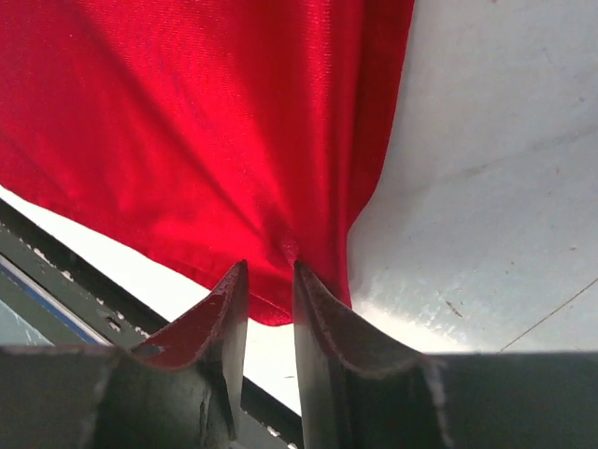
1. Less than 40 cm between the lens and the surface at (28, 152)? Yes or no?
yes
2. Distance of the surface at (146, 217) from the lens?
approx. 18.0 cm
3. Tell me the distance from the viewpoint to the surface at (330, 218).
approx. 12.7 cm
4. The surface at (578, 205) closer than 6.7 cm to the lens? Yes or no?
no
